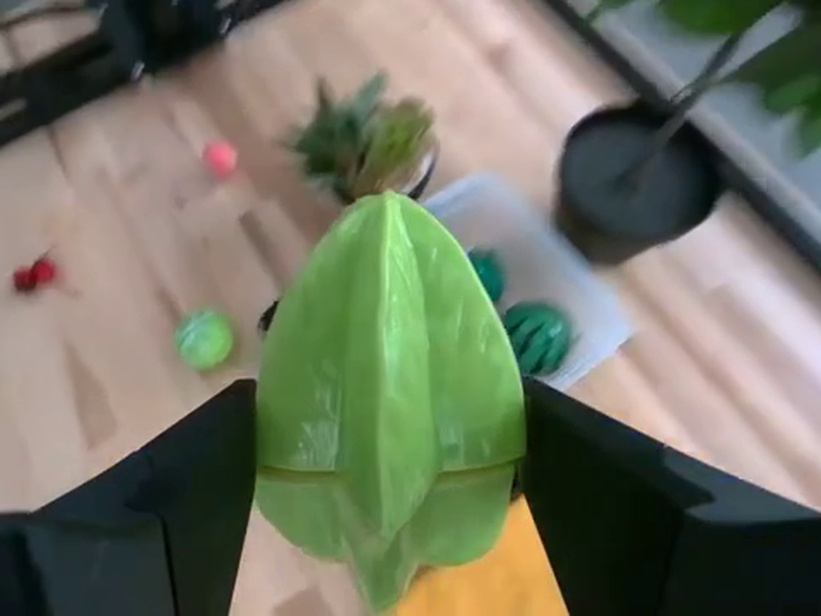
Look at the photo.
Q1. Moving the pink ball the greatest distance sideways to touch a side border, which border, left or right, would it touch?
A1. right

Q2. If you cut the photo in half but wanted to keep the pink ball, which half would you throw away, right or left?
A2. right

